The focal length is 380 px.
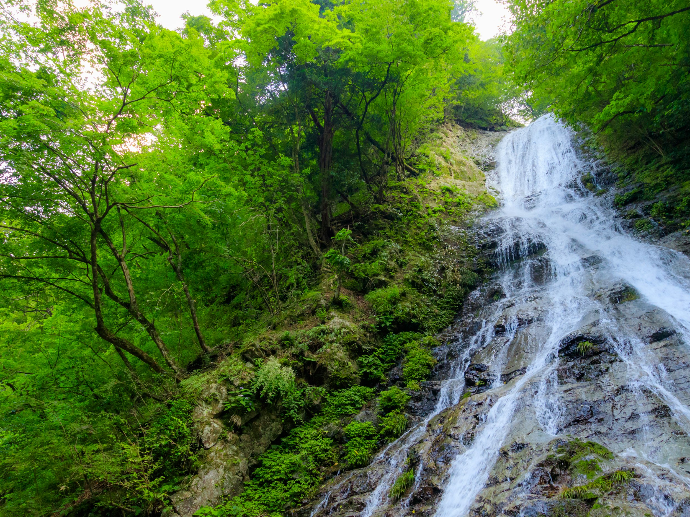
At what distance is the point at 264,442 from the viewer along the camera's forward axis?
7.41m

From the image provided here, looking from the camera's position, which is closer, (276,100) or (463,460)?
(463,460)

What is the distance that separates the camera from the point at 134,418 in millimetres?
7049

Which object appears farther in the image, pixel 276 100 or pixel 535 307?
pixel 276 100

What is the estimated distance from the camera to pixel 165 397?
7.35 metres

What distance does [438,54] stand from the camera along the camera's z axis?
39.7 feet

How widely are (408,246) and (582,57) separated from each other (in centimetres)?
705

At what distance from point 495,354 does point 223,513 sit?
6.11m

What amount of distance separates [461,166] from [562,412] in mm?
15778

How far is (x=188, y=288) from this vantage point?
924 cm

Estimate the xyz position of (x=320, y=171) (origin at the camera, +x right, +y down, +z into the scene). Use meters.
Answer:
(-0.79, -3.19, 14.24)

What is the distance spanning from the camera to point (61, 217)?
7123mm

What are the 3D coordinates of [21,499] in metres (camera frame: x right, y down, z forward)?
(-6.43, 4.88, 7.97)

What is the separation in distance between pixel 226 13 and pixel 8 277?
963cm

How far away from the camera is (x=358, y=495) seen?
5.91 metres

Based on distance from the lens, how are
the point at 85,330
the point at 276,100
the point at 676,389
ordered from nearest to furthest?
the point at 676,389 < the point at 85,330 < the point at 276,100

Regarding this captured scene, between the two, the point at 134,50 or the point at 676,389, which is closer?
the point at 676,389

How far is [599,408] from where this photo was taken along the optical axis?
5281 millimetres

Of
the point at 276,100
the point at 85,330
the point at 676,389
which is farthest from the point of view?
the point at 276,100

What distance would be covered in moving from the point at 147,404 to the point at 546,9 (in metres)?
11.6

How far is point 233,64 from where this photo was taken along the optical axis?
42.8 ft

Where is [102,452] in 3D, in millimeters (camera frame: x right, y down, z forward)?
(-3761, 3093, 6161)

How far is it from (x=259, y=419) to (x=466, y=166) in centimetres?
1663
